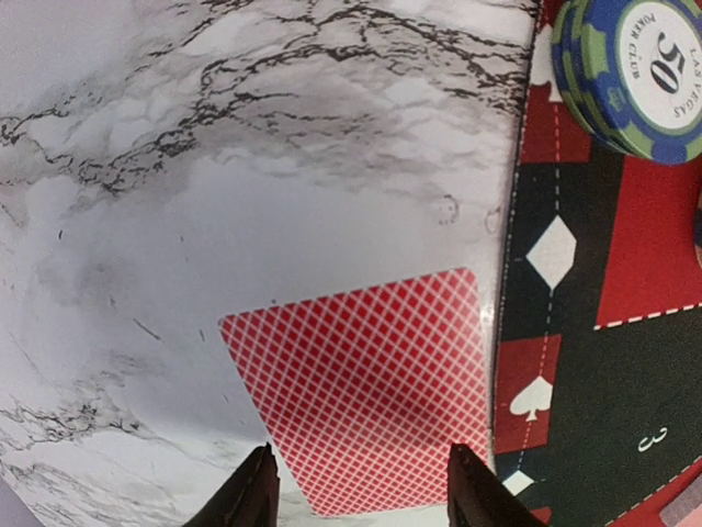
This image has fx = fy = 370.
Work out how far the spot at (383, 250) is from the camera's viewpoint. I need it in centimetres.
7.9 centimetres.
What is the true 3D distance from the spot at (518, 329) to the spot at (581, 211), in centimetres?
3.2 centimetres.
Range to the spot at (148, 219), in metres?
0.077 metres.
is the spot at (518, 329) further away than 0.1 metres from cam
No.
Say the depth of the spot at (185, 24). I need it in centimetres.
6.1 centimetres.
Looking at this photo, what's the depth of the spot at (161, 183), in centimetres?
7.4 centimetres.
